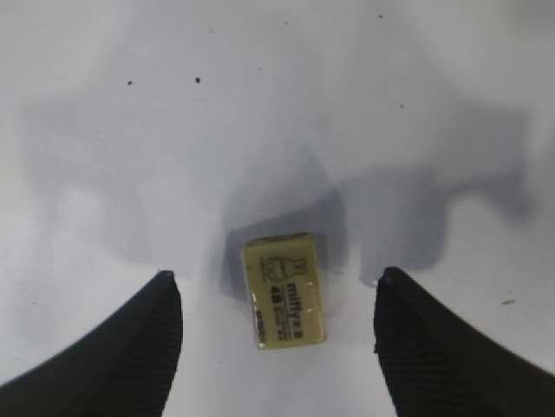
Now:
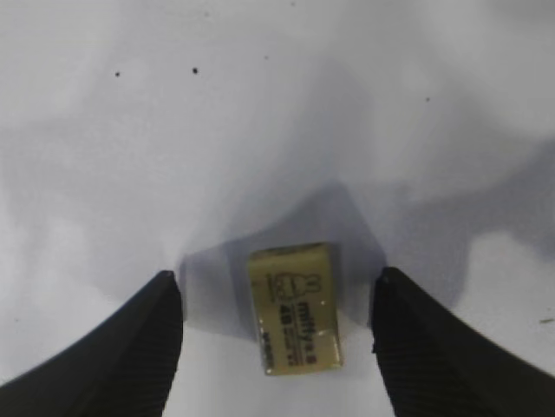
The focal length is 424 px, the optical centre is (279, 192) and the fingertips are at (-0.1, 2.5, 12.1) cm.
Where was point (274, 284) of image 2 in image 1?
[266, 267]
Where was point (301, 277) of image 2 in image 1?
[289, 261]
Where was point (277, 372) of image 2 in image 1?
[268, 346]
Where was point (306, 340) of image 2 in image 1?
[294, 318]
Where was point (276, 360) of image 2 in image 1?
[267, 336]
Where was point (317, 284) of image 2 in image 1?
[304, 267]
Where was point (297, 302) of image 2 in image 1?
[286, 283]
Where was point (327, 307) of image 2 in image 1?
[313, 287]
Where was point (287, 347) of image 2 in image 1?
[277, 324]
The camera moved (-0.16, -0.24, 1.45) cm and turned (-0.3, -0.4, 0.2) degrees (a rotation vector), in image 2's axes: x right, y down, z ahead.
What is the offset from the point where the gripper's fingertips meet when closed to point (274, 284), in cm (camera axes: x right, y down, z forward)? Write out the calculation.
Same point in image 1: (266, 267)
Lens distortion: small
Corrected for the turn = (266, 267) rotated by (0.3, 0.4, -0.2) degrees = (269, 265)
Parallax in y = 265 − 284 = -19 px
Pixels from centre = 265 − 192 = 73 px
Depth = (focal length × move down − pixels from centre × move ahead) / parallax = (424 × (-0.24) − 73 × 1.45) / (-19) = (-101.76 − 105.85) / (-19) = -207.61 / (-19) = 10.9 cm
Right of the camera = (x − centre x) × depth / focal length = (274 − 279) × 10.9 / 424 = -0.1 cm
Down from the camera = (y − centre y) × depth / focal length = (284 − 192) × 10.9 / 424 = 2.4 cm
From the fingertips = (right, down, depth) − fingertips = (-0.1, 2.4, 10.9) − (-0.1, 2.5, 12.1) = (0.0, -0.1, -1.2) cm
Would the fingertips close on that exact spot? yes
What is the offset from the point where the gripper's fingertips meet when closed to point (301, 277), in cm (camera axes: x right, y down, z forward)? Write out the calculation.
Same point in image 1: (289, 261)
Lens distortion: small
Corrected for the turn = (289, 261) rotated by (0.3, 0.4, -0.2) degrees = (292, 259)
Parallax in y = 259 − 277 = -18 px
Pixels from centre = 259 − 192 = 67 px
Depth = (focal length × move down − pixels from centre × move ahead) / parallax = (424 × (-0.24) − 67 × 1.45) / (-18) = (-101.76 − 97.15) / (-18) = -198.91 / (-18) = 11.1 cm
Right of the camera = (x − centre x) × depth / focal length = (301 − 279) × 11.1 / 424 = 0.6 cm
Down from the camera = (y − centre y) × depth / focal length = (277 − 192) × 11.1 / 424 = 2.2 cm
From the fingertips = (right, down, depth) − fingertips = (0.6, 2.2, 11.1) − (-0.1, 2.5, 12.1) = (0.7, -0.3, -1.0) cm
Would the fingertips close on that exact spot? yes
